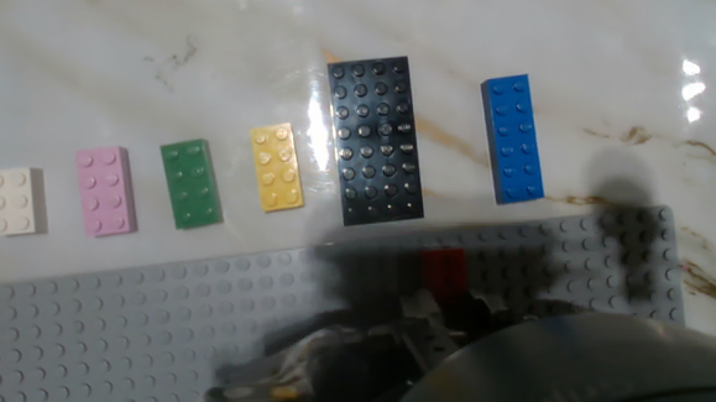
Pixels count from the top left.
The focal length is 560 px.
The small red Lego block at (444, 266) — how wide is it in reality?
Approx. 0.7 inches
please estimate depth for the baseplate at (125, 334)
Approx. 8.4 inches
